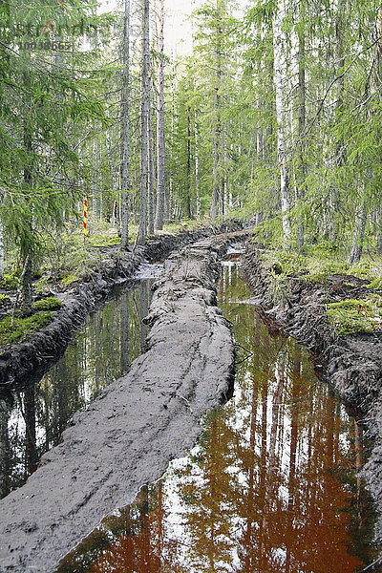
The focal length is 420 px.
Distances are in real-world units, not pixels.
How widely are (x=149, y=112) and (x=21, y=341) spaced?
17230mm

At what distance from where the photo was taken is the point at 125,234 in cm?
1875

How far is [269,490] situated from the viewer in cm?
414

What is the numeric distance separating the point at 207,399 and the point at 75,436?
1939 mm

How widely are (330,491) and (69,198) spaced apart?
5.49m

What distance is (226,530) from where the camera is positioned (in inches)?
140

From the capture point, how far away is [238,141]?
27.9 m

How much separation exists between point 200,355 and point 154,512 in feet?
11.3

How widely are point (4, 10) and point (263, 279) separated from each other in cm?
979

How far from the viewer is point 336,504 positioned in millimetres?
3932

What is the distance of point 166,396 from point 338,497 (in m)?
2.44

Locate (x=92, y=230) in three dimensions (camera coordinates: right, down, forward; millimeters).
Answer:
(-5458, -3085, 23062)

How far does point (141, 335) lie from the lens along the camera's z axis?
9.69m

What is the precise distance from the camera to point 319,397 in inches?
250

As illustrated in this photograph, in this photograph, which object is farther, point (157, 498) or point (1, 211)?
point (1, 211)

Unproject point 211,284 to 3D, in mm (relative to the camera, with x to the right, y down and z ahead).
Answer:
(666, -77, 13555)

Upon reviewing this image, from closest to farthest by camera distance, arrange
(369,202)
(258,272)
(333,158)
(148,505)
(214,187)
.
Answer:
(148,505), (369,202), (333,158), (258,272), (214,187)

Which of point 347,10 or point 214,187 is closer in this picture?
point 347,10

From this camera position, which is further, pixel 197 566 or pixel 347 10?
pixel 347 10

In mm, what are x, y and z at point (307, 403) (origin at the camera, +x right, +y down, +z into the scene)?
(1713, 1727, 6164)

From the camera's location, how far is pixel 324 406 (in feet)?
19.9

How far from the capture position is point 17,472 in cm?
460

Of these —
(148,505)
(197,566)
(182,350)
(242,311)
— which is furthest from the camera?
(242,311)
